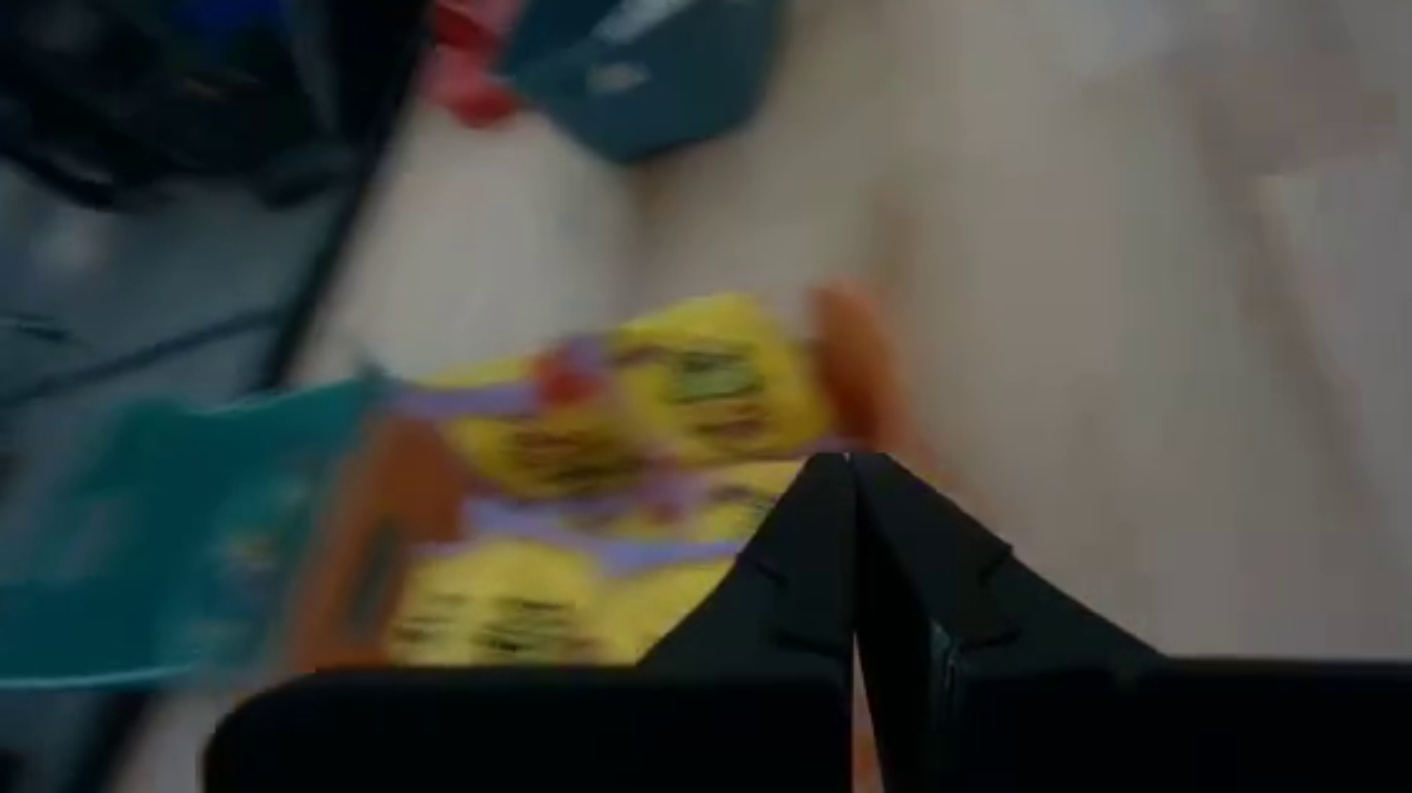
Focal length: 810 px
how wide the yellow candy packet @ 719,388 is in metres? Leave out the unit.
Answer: 0.06
